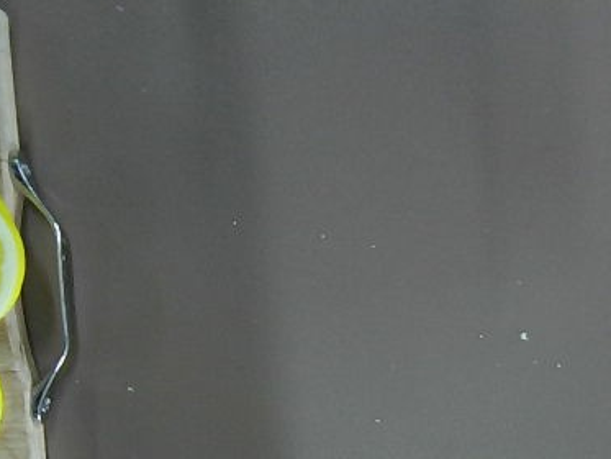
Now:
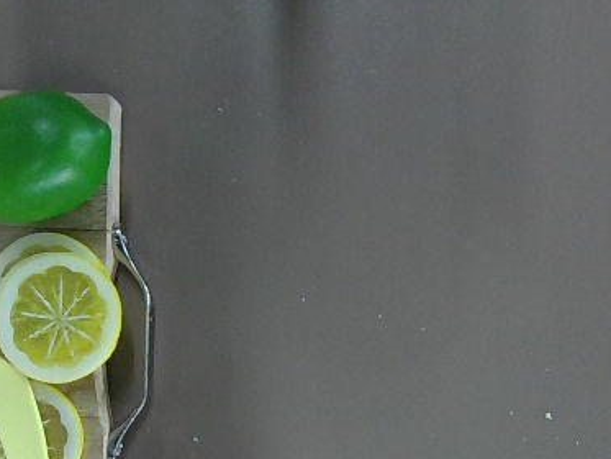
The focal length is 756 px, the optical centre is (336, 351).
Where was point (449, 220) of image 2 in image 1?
[395, 116]
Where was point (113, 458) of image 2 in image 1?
[39, 414]
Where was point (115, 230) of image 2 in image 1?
[12, 159]
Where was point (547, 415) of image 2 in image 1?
[523, 336]
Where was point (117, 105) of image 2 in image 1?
[0, 14]
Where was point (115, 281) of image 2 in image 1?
[22, 217]
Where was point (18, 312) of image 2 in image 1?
out of view
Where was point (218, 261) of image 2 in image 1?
[135, 186]
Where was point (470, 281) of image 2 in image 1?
[424, 186]
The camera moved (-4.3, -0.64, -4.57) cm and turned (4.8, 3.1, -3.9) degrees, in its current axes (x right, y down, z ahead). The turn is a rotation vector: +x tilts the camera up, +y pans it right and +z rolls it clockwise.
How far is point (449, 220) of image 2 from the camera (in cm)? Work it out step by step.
Match in image 1: (395, 116)
Lens distortion: small
Without the rotation = (395, 116) rotated by (-4.8, -3.1, 3.9) degrees = (366, 187)
Disparity in x = 366 − 449 = -83 px
Pixels from centre = 366 − 336 = 30 px
Depth = (focal length × move right − pixels from centre × move ahead) ÷ disparity = (756 × (-4.3) − 30 × (-4.57)) ÷ (-83) = (-3250.8 − (-137.1)) ÷ (-83) = -3113.7 ÷ (-83) = 37.5 cm
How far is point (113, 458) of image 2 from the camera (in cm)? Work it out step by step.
Match in image 1: (39, 414)
Lens distortion: small
Without the rotation = (39, 414) rotated by (-4.8, -3.1, 3.9) degrees = (-18, 458)
Disparity in x = -18 − 113 = -131 px
Pixels from centre = -18 − 336 = -354 px
Depth = (focal length × move right − pixels from centre × move ahead) ÷ disparity = (756 × (-4.3) − (-354) × (-4.57)) ÷ (-131) = (-3250.8 − 1617.78) ÷ (-131) = -4868.58 ÷ (-131) = 37.2 cm
